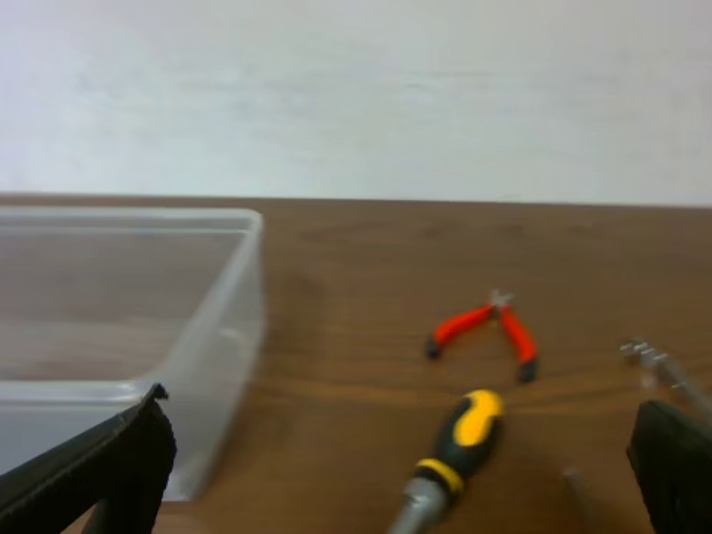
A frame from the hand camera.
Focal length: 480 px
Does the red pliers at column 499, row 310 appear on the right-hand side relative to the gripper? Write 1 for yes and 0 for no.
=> 1
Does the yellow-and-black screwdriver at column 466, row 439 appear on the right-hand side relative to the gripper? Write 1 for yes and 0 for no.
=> 1
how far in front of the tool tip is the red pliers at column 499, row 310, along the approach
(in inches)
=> Approx. 11.2 in
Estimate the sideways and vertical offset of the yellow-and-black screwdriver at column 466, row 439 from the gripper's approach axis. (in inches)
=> Right: 1.5 in and down: 5.1 in
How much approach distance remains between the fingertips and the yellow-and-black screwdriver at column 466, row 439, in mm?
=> Approx. 132 mm
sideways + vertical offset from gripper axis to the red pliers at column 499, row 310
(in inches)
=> Right: 3.3 in and down: 5.3 in
